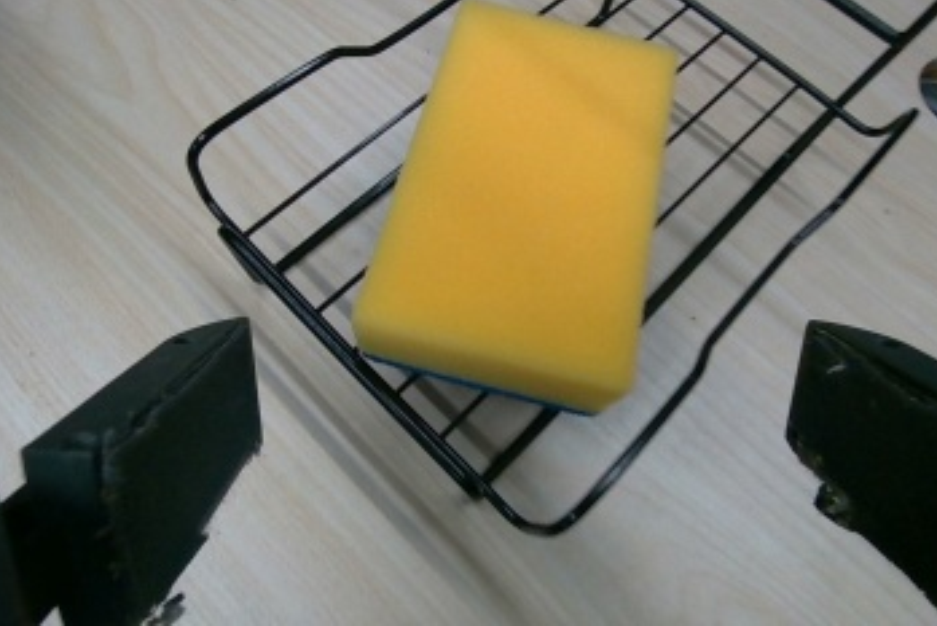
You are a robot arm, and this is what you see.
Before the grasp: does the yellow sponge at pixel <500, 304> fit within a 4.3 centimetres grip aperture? No
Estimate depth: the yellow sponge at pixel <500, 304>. It's roughly 0.144 metres from the lens.
